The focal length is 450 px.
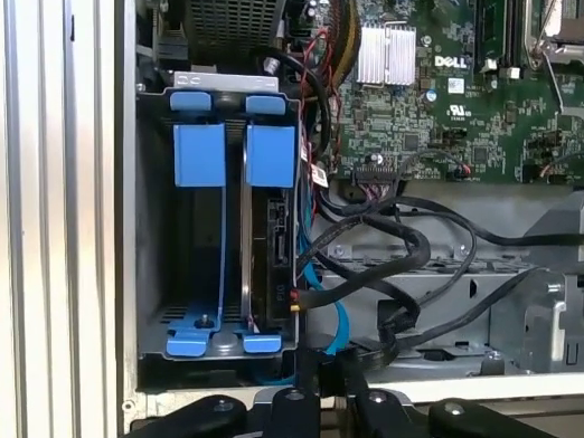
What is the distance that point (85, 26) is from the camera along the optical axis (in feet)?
1.050

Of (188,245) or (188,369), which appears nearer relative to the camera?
(188,369)

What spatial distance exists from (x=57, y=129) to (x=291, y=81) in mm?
172

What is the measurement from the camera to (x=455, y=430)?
0.300ft

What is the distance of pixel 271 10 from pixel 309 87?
0.162 feet

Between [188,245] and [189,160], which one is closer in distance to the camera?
[189,160]

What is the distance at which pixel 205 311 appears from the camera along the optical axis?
249 mm

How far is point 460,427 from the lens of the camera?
3.59 inches

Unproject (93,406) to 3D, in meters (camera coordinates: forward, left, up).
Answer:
(0.319, 0.146, -0.138)

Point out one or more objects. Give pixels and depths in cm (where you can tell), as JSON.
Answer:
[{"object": "crowded black cables", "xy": [410, 258]}, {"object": "disk", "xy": [272, 245], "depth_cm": 19.8}, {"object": "blue wire", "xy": [342, 325]}]

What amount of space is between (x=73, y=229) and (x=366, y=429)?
0.284m

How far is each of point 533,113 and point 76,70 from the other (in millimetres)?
355

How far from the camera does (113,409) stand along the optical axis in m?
0.321

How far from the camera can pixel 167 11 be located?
0.704ft

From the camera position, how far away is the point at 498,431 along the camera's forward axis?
0.290ft

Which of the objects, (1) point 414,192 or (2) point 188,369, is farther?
(1) point 414,192

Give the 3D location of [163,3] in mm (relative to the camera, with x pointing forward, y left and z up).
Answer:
(202, 58, 98)

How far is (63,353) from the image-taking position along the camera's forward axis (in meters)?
0.315
